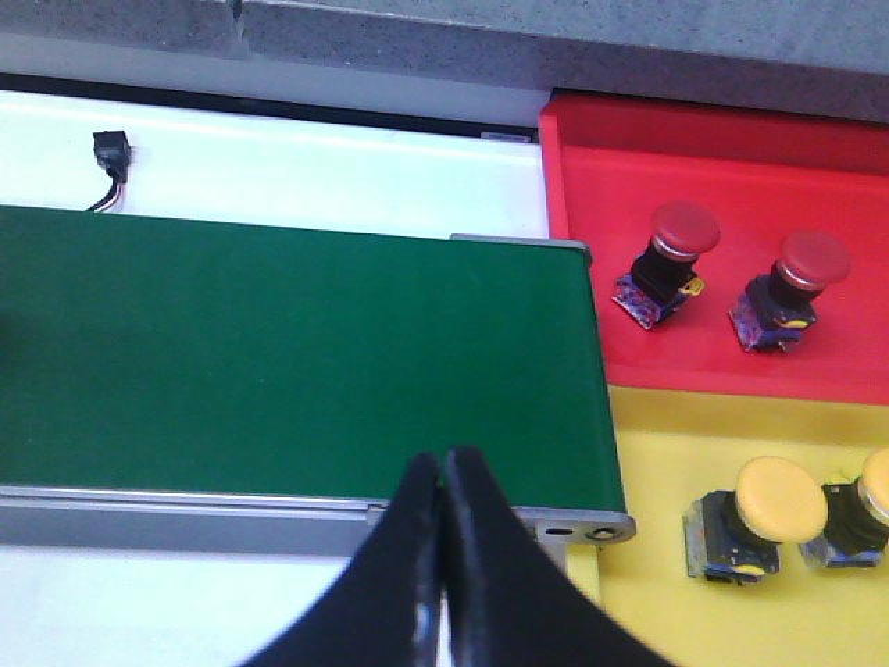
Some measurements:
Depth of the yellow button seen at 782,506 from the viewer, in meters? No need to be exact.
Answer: 0.29 meters
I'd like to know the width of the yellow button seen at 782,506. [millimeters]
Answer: 35 millimeters
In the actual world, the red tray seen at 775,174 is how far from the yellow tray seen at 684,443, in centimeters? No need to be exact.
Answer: 26 centimeters
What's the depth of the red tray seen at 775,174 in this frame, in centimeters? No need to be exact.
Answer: 53 centimeters
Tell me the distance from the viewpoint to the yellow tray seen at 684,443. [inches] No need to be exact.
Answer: 15 inches
